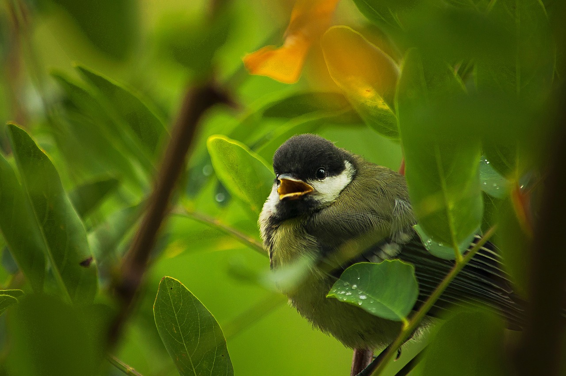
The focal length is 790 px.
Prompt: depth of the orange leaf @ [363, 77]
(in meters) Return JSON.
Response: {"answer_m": 0.200}

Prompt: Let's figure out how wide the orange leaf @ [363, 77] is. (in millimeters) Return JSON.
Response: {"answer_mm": 15}

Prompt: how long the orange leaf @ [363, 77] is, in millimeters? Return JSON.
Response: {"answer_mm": 33}

